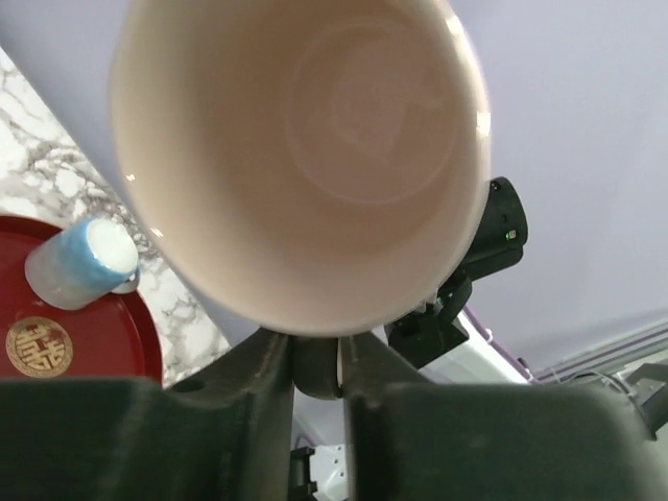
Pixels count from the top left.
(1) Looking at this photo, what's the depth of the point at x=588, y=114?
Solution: ~62.1 centimeters
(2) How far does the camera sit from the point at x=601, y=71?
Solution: ~59.6 centimeters
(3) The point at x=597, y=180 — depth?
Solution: ~66.2 centimeters
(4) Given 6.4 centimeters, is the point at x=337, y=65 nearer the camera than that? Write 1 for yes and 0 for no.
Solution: 0
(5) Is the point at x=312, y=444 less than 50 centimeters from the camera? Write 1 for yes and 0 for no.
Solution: 0
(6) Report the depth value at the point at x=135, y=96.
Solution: ~9.4 centimeters
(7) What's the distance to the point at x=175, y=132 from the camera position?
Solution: ~10.9 centimeters
